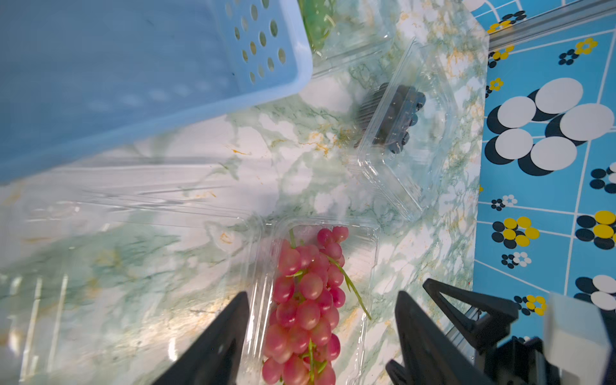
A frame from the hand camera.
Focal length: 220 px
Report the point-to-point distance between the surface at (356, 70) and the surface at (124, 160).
The estimated distance from the surface at (124, 160) to the surface at (356, 70) is 25.4 cm.
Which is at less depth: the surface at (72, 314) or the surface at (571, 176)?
Comparing the surface at (72, 314) and the surface at (571, 176), the smaller distance from the camera belongs to the surface at (72, 314).
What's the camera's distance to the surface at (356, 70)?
Judging by eye, the surface at (356, 70) is 27.8 cm from the camera.
